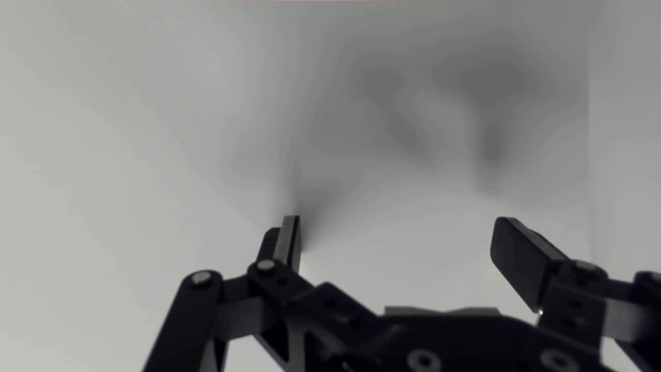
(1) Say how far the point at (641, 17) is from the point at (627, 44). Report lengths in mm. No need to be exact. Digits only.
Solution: 25
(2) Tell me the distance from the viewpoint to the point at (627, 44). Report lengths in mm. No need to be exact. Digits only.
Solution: 284
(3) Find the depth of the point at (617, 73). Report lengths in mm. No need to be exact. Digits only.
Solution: 281
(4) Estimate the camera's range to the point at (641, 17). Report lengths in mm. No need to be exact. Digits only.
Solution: 285
